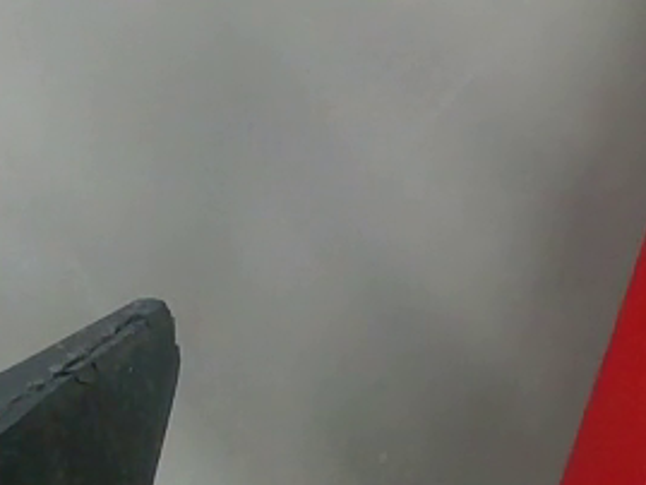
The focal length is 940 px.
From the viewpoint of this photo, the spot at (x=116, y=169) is 197mm away.
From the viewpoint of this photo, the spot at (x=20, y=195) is 197mm away.
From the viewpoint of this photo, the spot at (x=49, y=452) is 109mm away.
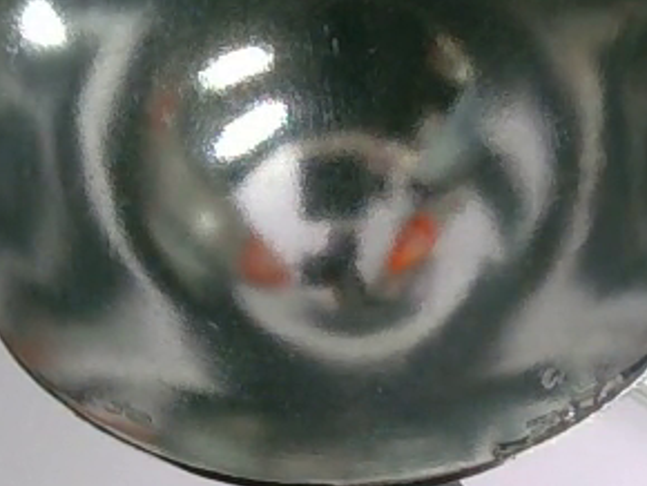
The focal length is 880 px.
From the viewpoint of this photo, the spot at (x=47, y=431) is 528mm away.
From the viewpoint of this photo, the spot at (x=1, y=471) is 513mm away.
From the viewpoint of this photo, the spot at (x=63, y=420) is 533mm away.
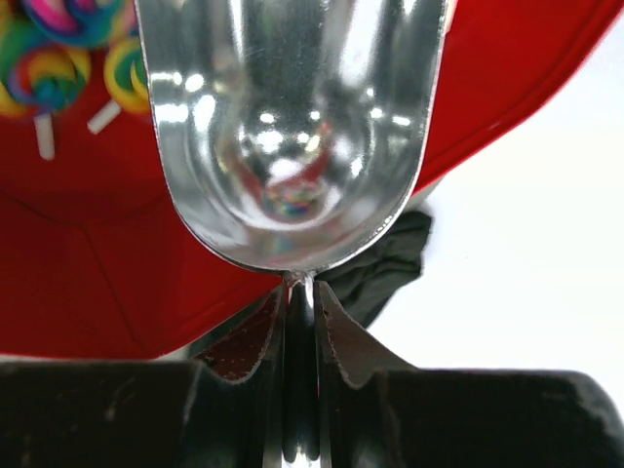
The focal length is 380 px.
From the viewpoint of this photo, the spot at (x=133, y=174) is 133mm away.
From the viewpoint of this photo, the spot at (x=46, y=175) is 114mm away.
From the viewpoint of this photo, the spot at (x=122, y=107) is 110mm away.
